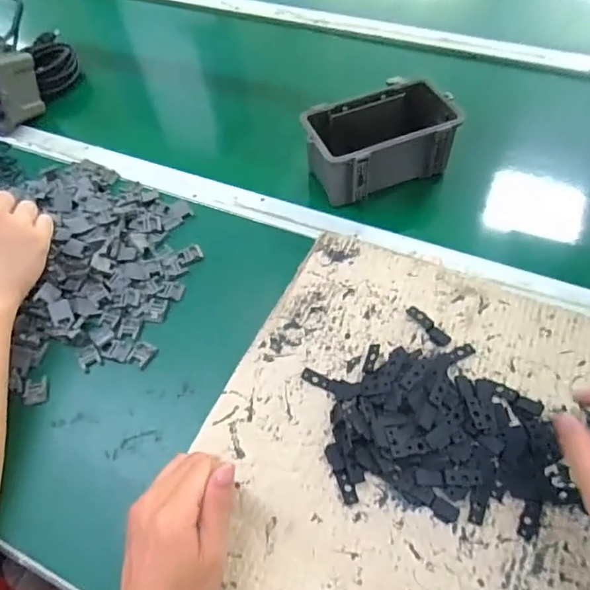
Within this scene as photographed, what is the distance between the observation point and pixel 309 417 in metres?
0.437

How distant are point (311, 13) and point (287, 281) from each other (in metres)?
0.580

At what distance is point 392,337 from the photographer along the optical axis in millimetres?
482

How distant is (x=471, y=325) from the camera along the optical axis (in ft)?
1.585

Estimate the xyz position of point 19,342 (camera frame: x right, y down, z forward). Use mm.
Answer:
(-281, 49, 494)

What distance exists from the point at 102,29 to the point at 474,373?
7.441ft

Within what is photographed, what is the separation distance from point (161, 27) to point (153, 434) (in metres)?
2.092

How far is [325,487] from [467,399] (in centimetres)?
14.4

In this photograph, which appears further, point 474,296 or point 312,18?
point 312,18

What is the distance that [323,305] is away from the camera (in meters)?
0.507

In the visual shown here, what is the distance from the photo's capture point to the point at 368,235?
1.825ft

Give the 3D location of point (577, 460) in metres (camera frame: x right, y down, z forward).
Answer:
(0.187, 0.109, 0.320)

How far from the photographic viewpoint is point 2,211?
46.7 cm

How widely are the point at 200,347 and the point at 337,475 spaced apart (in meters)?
0.185

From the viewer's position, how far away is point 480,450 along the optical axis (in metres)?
0.405

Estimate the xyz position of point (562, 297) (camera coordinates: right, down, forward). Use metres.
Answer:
(0.277, 0.002, 0.502)

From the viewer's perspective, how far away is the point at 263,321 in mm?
503

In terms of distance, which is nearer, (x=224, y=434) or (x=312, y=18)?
(x=224, y=434)

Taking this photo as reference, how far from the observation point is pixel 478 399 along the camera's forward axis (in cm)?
42.4

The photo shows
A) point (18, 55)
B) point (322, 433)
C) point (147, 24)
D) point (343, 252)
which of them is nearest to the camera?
point (322, 433)

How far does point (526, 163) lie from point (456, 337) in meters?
1.128

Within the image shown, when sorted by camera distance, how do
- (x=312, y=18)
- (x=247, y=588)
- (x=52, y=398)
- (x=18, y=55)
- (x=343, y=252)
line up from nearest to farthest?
(x=247, y=588)
(x=52, y=398)
(x=343, y=252)
(x=18, y=55)
(x=312, y=18)

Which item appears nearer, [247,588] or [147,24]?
[247,588]
